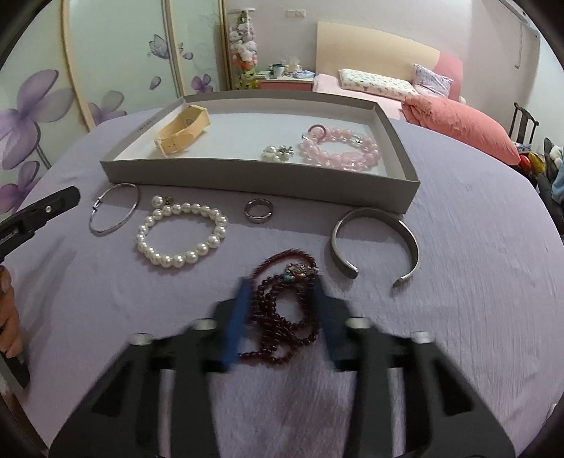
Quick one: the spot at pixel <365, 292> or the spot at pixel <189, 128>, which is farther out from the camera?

The spot at pixel <189, 128>

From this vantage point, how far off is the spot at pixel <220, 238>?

Around 14.8cm

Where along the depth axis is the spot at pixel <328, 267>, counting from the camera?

Around 13.6cm

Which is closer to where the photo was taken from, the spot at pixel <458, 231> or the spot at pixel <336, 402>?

The spot at pixel <336, 402>

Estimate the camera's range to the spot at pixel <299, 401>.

Around 8.5cm

